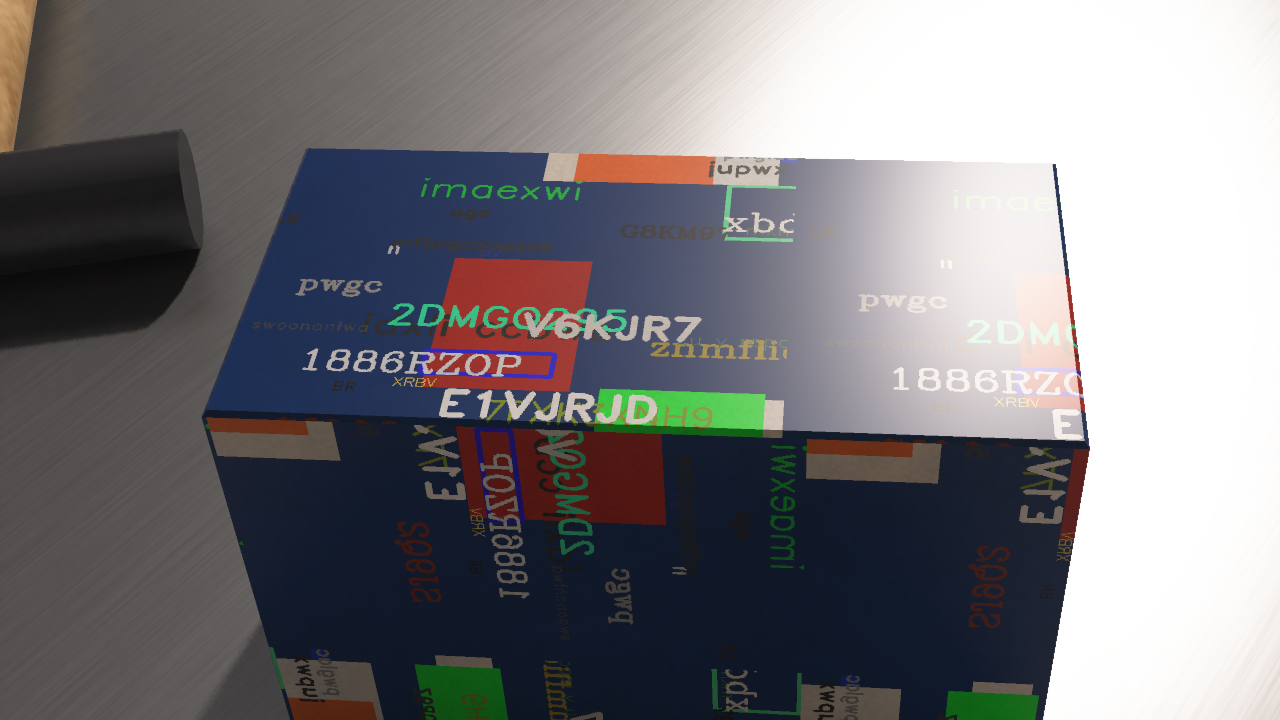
What's the camera's distance to the spot at (522, 592)? [mm] A rough figure will do.
285 millimeters
Guess how far the box @ (657, 437) is from the lens. [mm] A rough figure will do.
258 millimeters
What depth would a depth sensor at the camera report for the spot at (1055, 186)? [mm] A rough figure will do.
294 millimeters
